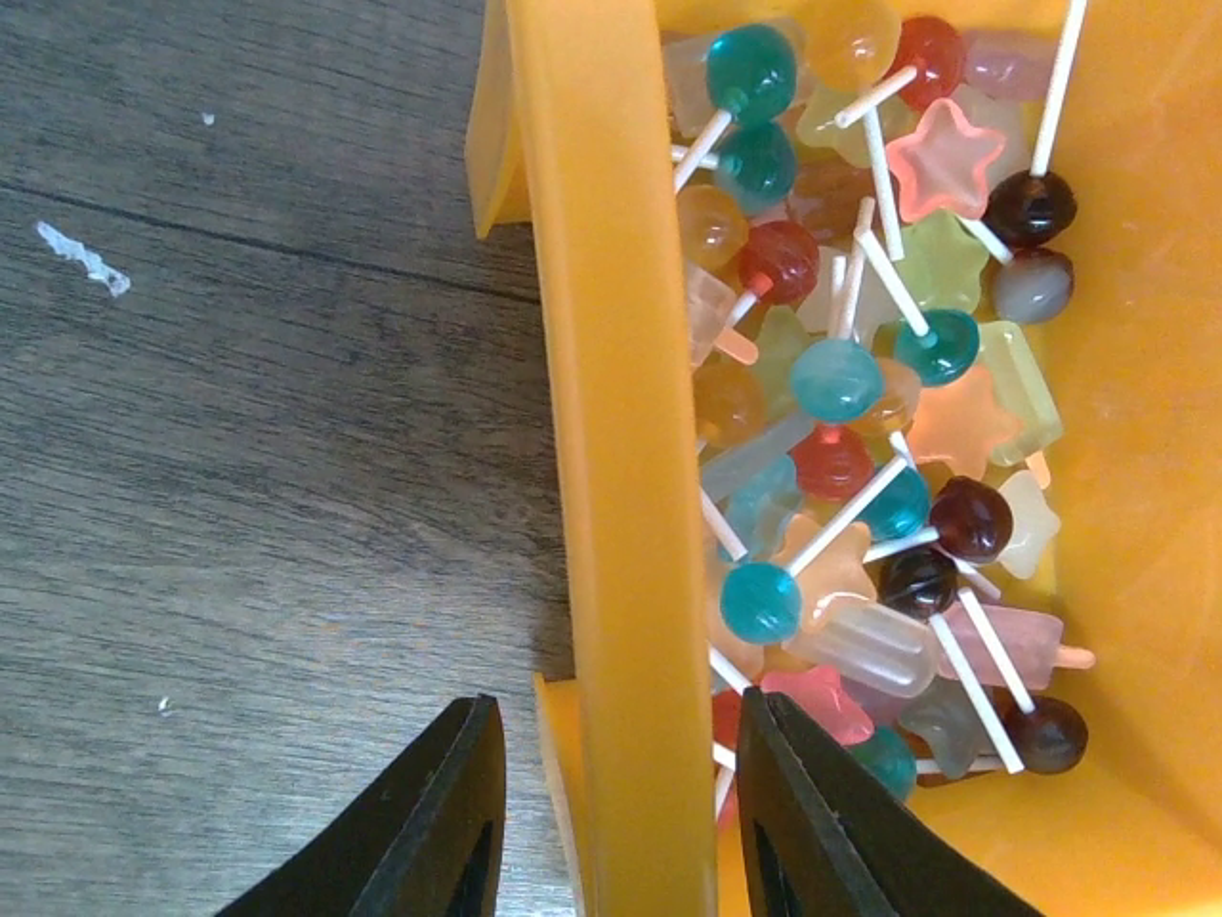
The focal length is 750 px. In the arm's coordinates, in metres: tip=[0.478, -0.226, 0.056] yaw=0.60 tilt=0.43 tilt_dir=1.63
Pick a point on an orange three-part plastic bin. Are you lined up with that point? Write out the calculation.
Orange three-part plastic bin: pixel (1117, 835)
Going straight down, the gripper lands at: (623, 737)
Error right in the image ≈ 0.093 m
Error up in the image ≈ -0.034 m
Image right, in the arm's axes = (cos(yaw), sin(yaw)) = (cos(0.60), sin(0.60)) = (0.825, 0.565)
Image up, in the arm's axes = (-sin(yaw), cos(yaw)) = (-0.565, 0.825)
Move = error right · image right + error up · image up = 0.093 · (0.825, 0.565) + (-0.034) · (-0.565, 0.825) = (0.096, 0.024) m
New position = tip + move = (0.478, -0.226) + (0.096, 0.024) = (0.574, -0.202) m
Distance to move = √(0.096² + 0.024²) = 0.099 m
Lined up (within 0.02 m)? 0.099 ≥ 0.02, so no
